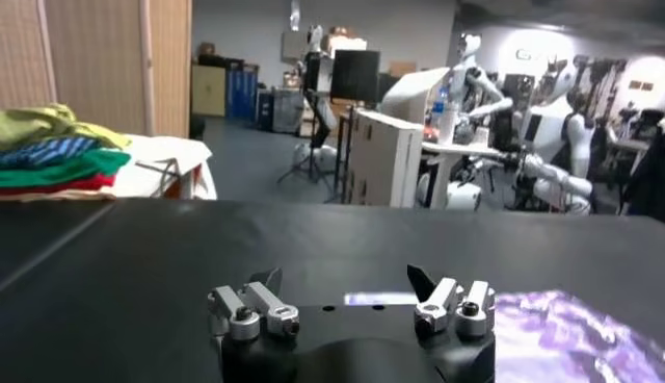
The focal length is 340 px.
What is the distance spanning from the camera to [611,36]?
550.9 cm

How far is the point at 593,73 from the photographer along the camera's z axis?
2198 millimetres

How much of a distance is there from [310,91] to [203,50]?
5.236 meters

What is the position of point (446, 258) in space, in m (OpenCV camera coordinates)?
(0.173, 0.101, 0.520)

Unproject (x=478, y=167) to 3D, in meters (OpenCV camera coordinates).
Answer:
(1.000, -0.173, 2.340)

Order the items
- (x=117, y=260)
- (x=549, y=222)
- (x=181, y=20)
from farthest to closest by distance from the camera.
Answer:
(x=181, y=20), (x=549, y=222), (x=117, y=260)

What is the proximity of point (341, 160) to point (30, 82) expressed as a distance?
2604mm

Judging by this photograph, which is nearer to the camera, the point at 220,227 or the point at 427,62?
the point at 220,227

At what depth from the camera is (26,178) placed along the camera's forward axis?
569 mm

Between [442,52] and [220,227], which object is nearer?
[220,227]

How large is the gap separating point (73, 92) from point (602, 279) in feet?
7.779

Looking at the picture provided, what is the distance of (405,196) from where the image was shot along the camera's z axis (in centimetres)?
148.1

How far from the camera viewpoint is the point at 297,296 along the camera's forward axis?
1.303ft

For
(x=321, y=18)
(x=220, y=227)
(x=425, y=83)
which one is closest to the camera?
(x=220, y=227)

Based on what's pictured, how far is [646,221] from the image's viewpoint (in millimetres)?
789

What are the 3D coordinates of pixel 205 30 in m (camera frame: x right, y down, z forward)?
(-2.671, -3.367, 7.084)

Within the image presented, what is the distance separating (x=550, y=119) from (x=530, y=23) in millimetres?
5282

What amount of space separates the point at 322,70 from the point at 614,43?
5.473 metres

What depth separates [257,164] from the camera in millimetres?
4005

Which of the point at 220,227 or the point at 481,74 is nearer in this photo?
the point at 220,227

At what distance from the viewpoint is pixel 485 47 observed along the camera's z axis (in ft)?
20.161

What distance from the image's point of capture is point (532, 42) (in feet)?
19.588

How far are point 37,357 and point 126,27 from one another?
6.498ft
